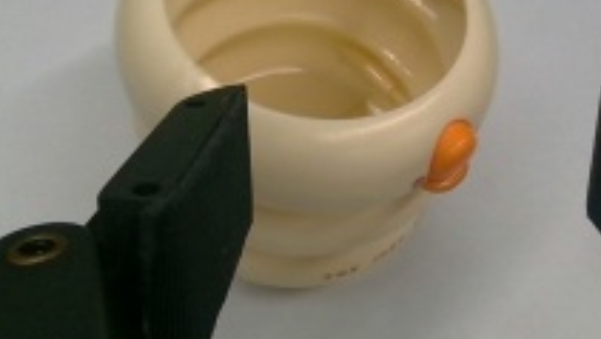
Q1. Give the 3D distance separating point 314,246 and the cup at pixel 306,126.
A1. approx. 2.0 in

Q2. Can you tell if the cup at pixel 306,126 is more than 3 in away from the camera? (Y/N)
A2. Y

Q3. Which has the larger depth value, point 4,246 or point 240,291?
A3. point 240,291

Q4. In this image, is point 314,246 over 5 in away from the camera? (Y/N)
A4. Y

